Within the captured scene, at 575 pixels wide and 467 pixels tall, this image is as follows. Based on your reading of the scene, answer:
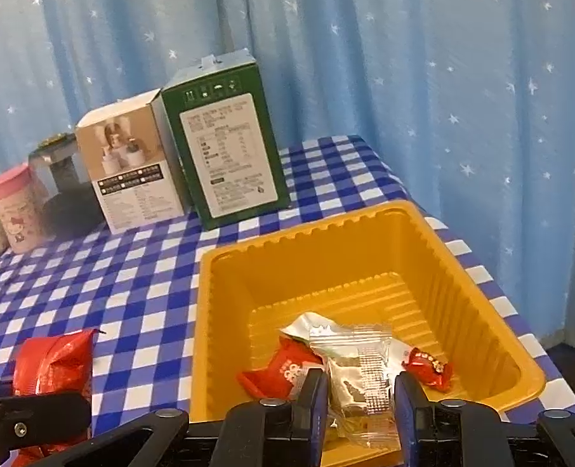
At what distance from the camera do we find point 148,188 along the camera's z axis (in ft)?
2.332

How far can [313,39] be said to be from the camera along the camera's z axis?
824mm

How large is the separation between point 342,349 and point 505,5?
28.43 inches

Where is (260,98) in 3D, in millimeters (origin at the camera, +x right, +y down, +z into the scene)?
(-37, -171, 589)

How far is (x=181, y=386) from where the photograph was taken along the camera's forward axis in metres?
0.410

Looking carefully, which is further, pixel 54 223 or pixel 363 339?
pixel 54 223

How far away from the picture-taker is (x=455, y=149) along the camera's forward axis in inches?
35.71

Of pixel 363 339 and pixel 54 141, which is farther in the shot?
pixel 54 141

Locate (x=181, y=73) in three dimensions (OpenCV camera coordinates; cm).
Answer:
(-17.0, -24.7, 69.9)

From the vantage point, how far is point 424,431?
0.087m

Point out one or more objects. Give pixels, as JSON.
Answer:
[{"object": "clear-wrapped biscuit", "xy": [362, 375]}]

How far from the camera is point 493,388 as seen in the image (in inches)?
11.18

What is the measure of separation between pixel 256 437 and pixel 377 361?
0.277 meters

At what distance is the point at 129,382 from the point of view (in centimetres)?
42.9

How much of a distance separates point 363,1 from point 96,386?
0.755 m

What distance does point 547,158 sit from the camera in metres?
0.894

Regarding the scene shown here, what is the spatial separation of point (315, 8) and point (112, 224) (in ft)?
1.692
